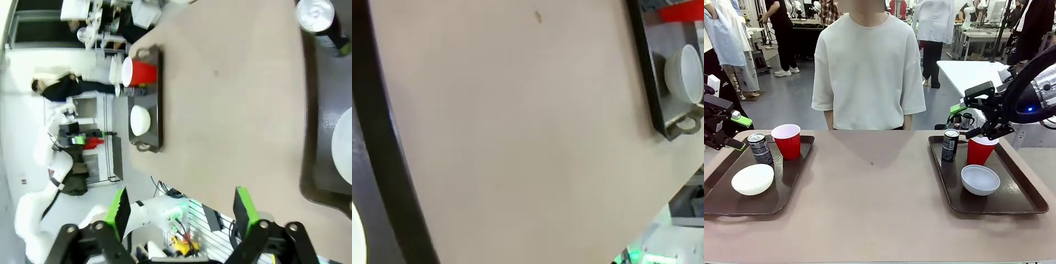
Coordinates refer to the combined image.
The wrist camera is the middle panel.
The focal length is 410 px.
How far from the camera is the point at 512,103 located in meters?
0.44

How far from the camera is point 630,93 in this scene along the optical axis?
0.65 metres

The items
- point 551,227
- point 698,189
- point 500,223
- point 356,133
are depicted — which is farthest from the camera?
point 698,189

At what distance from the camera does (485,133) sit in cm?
41.3

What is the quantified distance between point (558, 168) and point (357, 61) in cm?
27.7

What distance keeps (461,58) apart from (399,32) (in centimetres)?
7.3

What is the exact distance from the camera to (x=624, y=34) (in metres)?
0.65

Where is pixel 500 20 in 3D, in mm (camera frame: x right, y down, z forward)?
(-32, -123, 443)

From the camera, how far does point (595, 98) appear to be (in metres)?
0.57

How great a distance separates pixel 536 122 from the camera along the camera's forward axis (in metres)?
0.47

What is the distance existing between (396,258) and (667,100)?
0.60 m

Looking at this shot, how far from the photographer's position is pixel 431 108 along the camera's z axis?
1.204 ft

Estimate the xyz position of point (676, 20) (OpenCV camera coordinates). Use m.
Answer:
(0.287, -0.225, 0.750)

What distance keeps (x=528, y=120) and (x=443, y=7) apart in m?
0.16

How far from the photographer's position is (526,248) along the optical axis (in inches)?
17.33

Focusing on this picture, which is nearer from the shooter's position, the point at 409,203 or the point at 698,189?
the point at 409,203

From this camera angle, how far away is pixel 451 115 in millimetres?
384

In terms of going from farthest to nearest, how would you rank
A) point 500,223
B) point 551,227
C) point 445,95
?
point 551,227 → point 500,223 → point 445,95

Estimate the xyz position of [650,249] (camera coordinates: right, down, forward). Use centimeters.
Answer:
(28.3, 27.7, 89.6)

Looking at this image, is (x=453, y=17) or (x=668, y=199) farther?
(x=668, y=199)

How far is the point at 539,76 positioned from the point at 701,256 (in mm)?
599

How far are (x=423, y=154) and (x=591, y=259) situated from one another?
290 mm

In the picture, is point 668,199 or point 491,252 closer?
point 491,252
